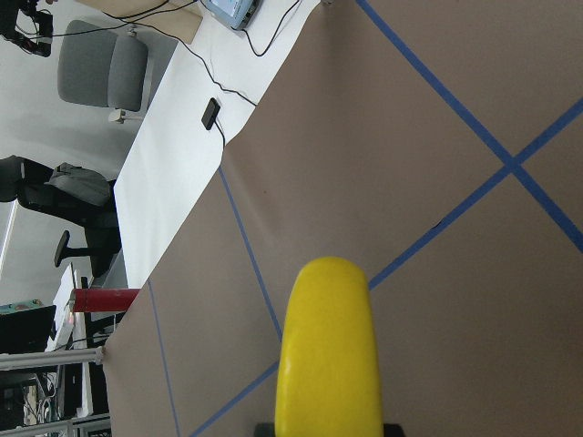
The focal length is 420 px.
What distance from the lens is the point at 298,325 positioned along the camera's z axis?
0.169 m

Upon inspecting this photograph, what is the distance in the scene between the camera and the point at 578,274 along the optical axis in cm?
34.8

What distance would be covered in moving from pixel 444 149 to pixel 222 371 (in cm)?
54.4

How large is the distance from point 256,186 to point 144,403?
25.31 inches

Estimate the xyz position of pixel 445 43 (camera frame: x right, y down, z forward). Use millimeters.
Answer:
(171, -193, 467)

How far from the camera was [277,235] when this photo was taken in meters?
0.668

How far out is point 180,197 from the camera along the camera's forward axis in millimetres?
1216

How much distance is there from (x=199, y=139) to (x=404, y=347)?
2.824ft

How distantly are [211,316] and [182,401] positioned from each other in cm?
20.7

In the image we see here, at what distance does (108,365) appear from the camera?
4.018 feet

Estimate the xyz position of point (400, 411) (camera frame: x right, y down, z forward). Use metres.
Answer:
(0.120, 0.216, 0.465)

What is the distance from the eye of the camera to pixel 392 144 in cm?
51.0

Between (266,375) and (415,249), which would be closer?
(415,249)

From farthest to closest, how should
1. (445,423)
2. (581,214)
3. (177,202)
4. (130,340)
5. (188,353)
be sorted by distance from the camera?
(177,202) > (130,340) > (188,353) > (445,423) > (581,214)

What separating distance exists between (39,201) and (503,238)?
2621 mm

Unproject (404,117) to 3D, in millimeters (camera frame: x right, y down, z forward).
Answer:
(134, -118, 501)

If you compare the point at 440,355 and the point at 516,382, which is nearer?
the point at 516,382

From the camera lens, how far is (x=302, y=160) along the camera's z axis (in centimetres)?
63.8

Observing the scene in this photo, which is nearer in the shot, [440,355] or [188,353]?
[440,355]

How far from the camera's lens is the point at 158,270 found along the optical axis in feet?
3.329

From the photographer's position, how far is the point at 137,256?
4.712 ft

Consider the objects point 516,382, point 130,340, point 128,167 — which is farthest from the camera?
point 128,167

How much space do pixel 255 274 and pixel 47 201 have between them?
7.274 feet
